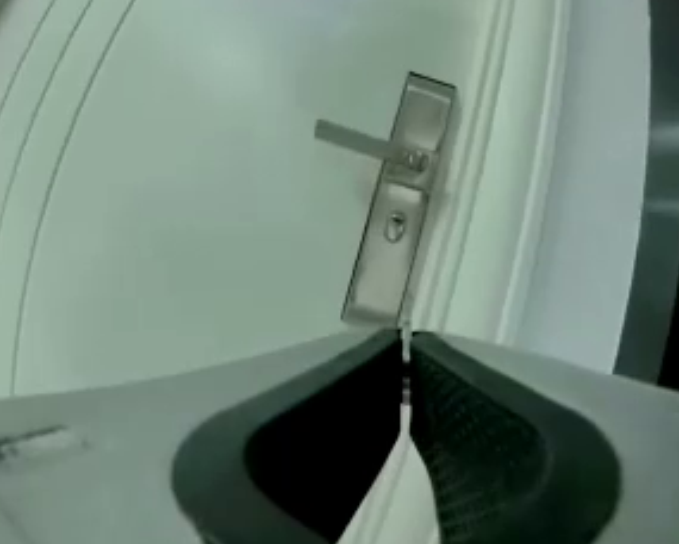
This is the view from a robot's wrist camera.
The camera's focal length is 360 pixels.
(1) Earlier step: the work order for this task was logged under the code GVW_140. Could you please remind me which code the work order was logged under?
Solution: It was GVW_140.
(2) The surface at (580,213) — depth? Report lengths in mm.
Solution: 421
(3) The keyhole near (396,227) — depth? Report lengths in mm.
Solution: 449
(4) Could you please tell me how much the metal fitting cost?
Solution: I'm sorry, but the photo can't show what it cost.
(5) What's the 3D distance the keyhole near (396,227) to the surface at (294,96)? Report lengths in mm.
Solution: 217
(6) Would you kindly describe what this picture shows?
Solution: A gripper with dark, padded fingers is in front of a pale door that has a metal lever handle and a lock on a long plate.
